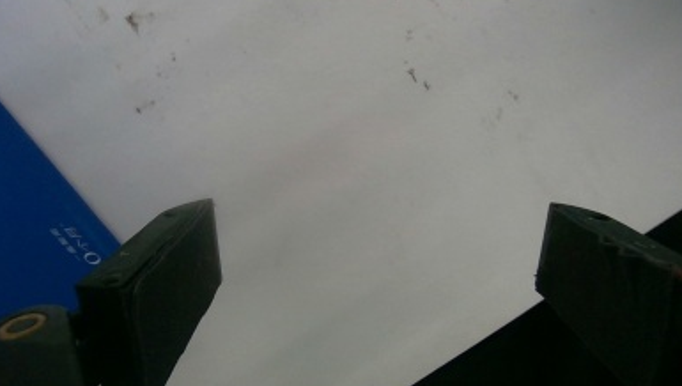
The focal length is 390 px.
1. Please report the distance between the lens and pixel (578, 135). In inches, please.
Depth: 9.0 inches.
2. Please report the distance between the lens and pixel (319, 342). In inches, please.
Depth: 9.0 inches.
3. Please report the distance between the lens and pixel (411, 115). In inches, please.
Depth: 8.4 inches.
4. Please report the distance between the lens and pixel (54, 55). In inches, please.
Depth: 7.3 inches.
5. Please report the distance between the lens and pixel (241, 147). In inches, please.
Depth: 8.1 inches.
